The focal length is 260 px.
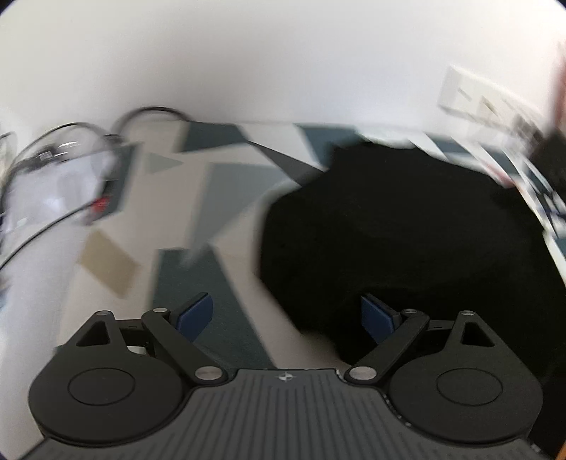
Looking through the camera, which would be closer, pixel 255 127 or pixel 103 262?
pixel 103 262

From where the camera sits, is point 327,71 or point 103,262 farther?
point 327,71

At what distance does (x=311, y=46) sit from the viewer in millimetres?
314

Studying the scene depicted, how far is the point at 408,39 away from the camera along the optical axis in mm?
297

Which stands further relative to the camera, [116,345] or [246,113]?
[246,113]

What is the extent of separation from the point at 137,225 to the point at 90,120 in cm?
26.2

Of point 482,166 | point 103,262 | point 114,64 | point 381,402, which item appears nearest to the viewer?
point 381,402

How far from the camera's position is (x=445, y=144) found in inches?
17.27

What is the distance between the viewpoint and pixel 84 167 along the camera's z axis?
0.312 m

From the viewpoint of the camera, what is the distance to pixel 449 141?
0.453 meters

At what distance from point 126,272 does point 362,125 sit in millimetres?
429

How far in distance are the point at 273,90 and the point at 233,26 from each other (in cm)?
12.3

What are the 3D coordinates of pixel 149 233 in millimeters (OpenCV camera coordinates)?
(-146, -1, 252)

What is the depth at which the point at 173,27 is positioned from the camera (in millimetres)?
256

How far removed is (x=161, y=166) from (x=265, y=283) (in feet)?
0.739

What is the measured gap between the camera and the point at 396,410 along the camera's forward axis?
1.77 inches

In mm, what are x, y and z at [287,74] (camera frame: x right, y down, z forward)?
(2, -243, 348)

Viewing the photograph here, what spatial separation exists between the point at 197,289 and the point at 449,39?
1.661 ft

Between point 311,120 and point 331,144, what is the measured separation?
71mm

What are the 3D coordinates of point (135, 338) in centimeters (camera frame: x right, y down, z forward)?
(-5.7, 3.9, 8.0)

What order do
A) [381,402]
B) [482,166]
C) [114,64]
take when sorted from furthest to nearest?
[482,166] > [114,64] > [381,402]

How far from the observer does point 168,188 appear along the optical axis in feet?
0.964

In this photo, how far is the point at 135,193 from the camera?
0.934 feet
